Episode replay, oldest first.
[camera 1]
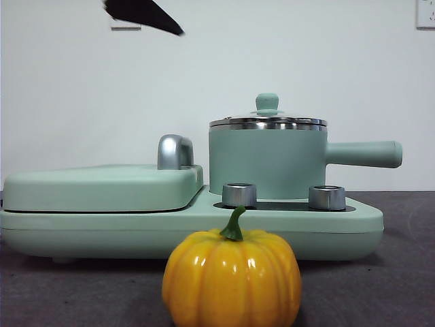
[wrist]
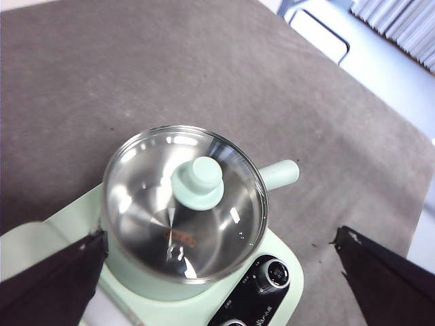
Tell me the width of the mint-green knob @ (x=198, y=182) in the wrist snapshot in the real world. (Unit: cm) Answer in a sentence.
To fit around the mint-green knob @ (x=198, y=182) in the wrist snapshot, the fingers should spread 4.3 cm.
